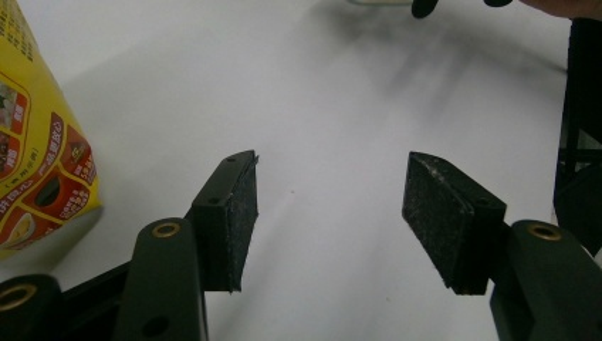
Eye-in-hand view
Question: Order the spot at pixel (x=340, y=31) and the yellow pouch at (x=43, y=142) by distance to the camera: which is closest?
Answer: the yellow pouch at (x=43, y=142)

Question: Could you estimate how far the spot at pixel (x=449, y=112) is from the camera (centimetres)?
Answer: roughly 25.4 centimeters

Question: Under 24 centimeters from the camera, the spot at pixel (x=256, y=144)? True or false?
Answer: true

